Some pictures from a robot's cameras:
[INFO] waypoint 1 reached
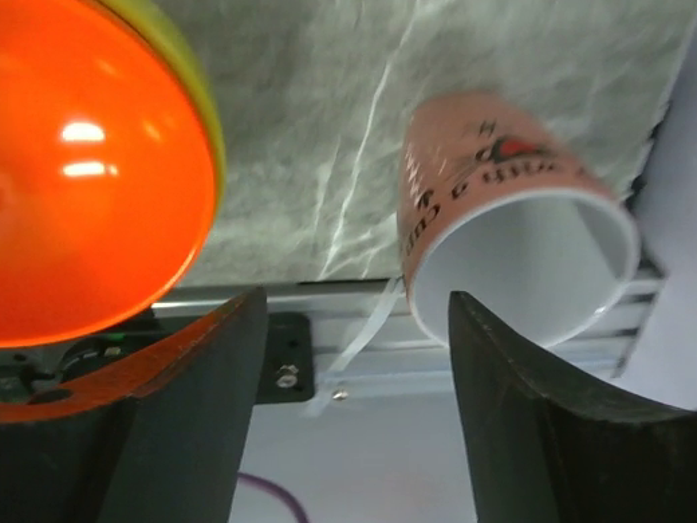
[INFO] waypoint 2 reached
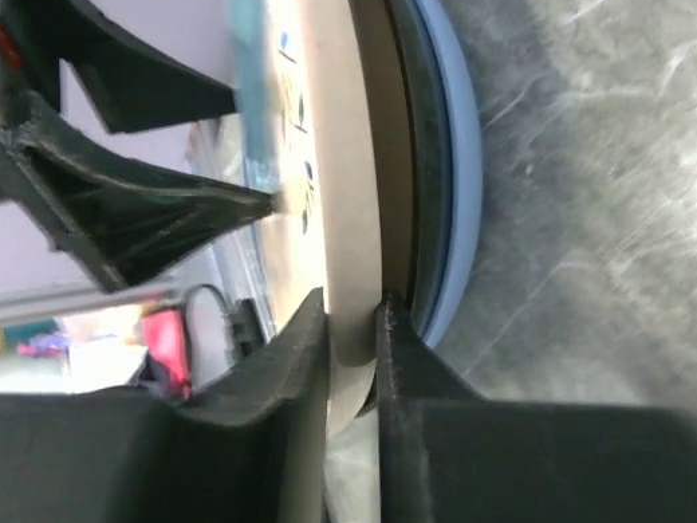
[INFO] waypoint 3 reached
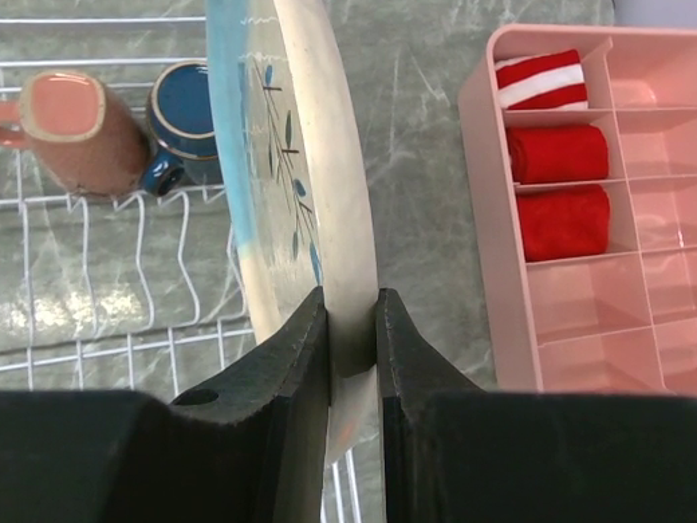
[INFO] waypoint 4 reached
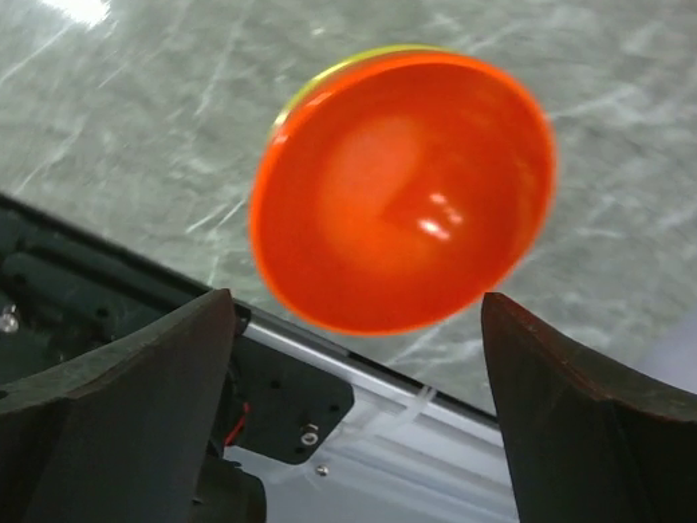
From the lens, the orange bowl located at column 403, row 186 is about 203 mm away.
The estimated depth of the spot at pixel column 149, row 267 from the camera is 279 mm.
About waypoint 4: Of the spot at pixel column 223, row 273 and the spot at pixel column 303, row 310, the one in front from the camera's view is the spot at pixel column 303, row 310.
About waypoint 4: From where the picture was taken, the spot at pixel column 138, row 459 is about 95 mm away.
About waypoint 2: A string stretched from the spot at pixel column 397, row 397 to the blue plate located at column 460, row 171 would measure 95 mm.
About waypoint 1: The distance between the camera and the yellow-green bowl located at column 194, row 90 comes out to 134 mm.
